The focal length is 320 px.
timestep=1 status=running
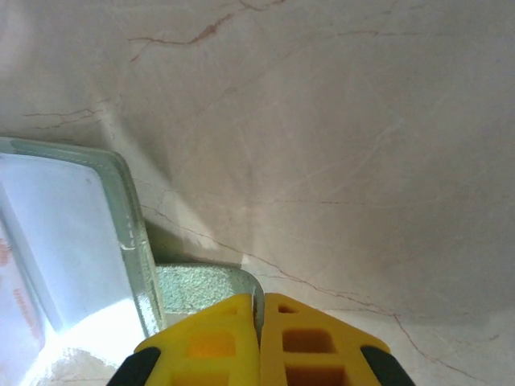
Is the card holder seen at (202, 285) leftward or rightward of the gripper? I'm going with left.
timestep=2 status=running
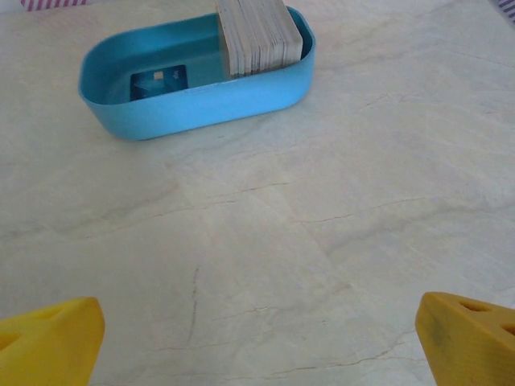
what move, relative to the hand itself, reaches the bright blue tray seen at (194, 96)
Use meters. 0.047 metres left, 0.034 metres up and 0.175 metres forward.
